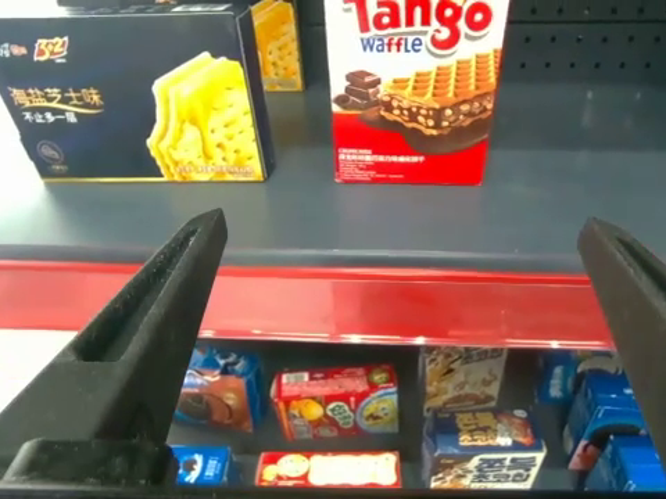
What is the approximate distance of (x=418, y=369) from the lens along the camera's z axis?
2.009 feet

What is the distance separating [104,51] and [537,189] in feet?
0.92

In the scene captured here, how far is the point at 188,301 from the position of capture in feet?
0.34

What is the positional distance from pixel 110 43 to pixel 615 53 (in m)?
0.44

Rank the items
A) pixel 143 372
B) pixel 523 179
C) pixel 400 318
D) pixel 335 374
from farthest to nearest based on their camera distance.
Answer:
pixel 335 374 > pixel 523 179 > pixel 400 318 > pixel 143 372

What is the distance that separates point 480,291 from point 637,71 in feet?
1.21

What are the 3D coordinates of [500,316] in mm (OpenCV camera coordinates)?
(89, 36, 234)

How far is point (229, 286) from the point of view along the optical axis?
250mm

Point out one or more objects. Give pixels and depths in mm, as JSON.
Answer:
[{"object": "cracker box", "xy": [131, 94], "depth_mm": 286}, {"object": "wafer box", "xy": [415, 86], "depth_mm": 257}]

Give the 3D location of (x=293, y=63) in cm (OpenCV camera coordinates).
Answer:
(-3.7, -17.7, 43.5)

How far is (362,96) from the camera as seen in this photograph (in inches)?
10.40

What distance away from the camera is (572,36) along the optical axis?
42.6 cm

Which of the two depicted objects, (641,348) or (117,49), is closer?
(641,348)

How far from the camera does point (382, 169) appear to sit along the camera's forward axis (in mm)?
294

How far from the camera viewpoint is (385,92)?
261mm

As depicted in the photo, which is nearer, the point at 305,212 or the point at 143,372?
the point at 143,372

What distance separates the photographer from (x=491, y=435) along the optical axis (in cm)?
41.9

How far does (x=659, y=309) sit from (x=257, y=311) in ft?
0.66
